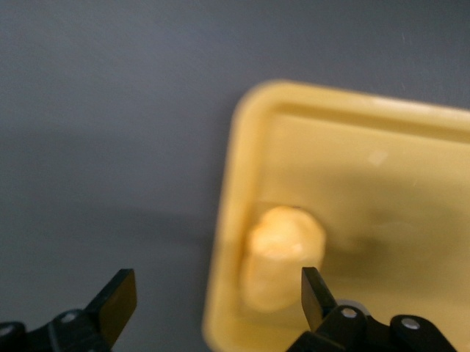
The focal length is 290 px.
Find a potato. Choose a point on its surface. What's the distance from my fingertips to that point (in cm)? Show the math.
Where the fingertips would meet: pixel (219, 286), depth: about 16.4 cm
Potato: pixel (280, 254), depth: about 22.5 cm
Forward = object depth - fingertip depth = 22.5 - 16.4 = 6.1 cm
Right of the fingertips: about 4.5 cm
Down from the fingertips: about -0.3 cm
Total distance = sqrt(forward^2 + right^2 + down^2) = sqrt(6.1^2 + 4.5^2 + (-0.3)^2) = 7.6 cm
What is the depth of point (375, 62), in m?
0.238
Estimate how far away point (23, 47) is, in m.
0.246
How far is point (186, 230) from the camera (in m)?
0.280
